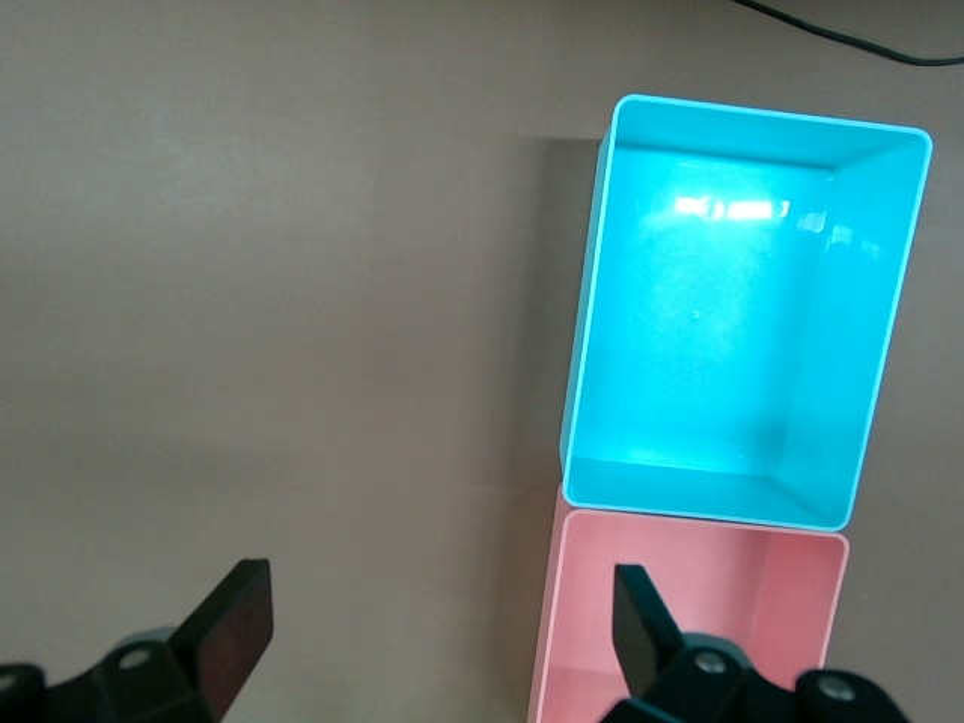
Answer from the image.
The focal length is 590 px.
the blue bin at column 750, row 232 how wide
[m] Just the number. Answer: 0.24
